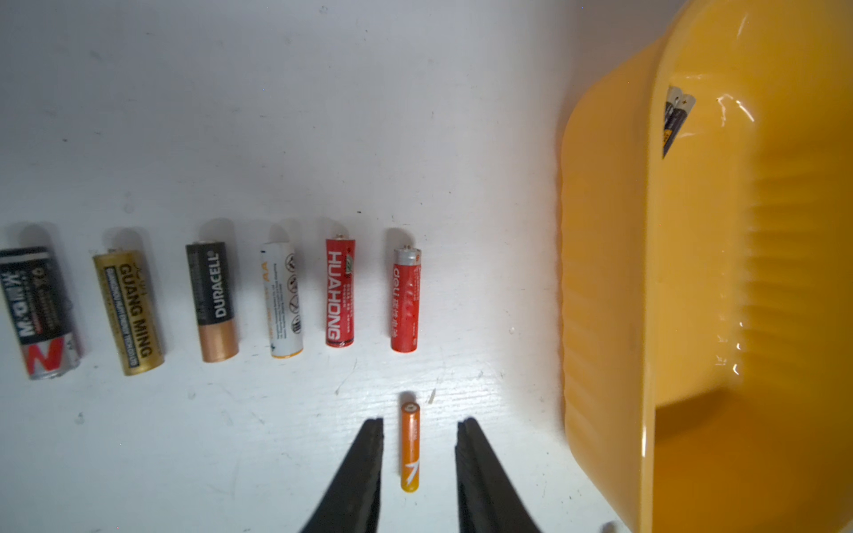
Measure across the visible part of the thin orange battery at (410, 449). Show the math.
Real span ≈ 4.5 cm
Opposite edges: (410, 402), (410, 492)
Span in pixels = 492 - 402 = 90 px
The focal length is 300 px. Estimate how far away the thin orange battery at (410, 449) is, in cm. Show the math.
Distance = focal length · real span / span in pixels = 300 · 4.5 / 90 = 15.0 cm
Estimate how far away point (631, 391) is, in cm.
11.6
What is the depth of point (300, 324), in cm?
13.7
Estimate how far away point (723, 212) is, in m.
0.191
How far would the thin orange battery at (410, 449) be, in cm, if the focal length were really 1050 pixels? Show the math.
Distance = focal length · real span / span in pixels = 1050 · 4.5 / 90 = 52.5 cm
